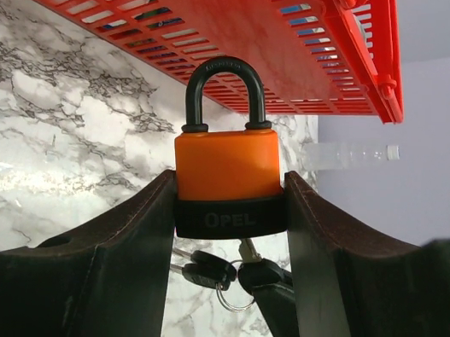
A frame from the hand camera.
Q: I'm wondering whether the padlock is less wide than 1.7cm.
A: Nope.
Q: Compute the depth of the padlock in camera coordinates.
A: It's roughly 13.1cm from the lens.
Q: How long is the padlock in reality?
A: My estimate is 7.2cm.
